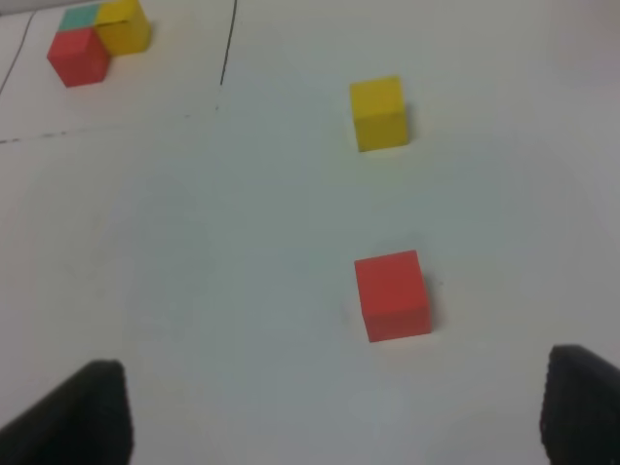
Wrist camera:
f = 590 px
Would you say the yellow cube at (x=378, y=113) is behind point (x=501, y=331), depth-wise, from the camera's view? yes
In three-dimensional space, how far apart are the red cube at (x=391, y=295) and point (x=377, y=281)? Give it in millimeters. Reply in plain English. Straight line: 14 millimetres.
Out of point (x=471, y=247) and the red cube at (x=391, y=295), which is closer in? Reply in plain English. The red cube at (x=391, y=295) is closest.
